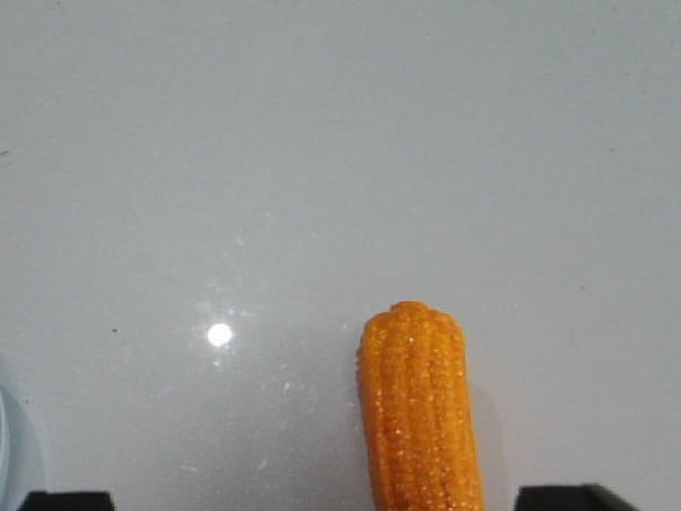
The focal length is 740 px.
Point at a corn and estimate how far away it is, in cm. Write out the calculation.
Position in the image: (425, 474)
Edge pixels: (373, 485), (477, 472)
Size in pixels = sqrt((477 - 373)^2 + (485 - 472)^2) = 105 px
Actual size ≈ 4.0 cm
Distance from the camera = focal length * actual size / size in pixels = 740 * 4.0 / 105 = 28.2 cm
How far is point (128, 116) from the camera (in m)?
0.459
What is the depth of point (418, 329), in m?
0.305
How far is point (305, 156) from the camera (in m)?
0.421
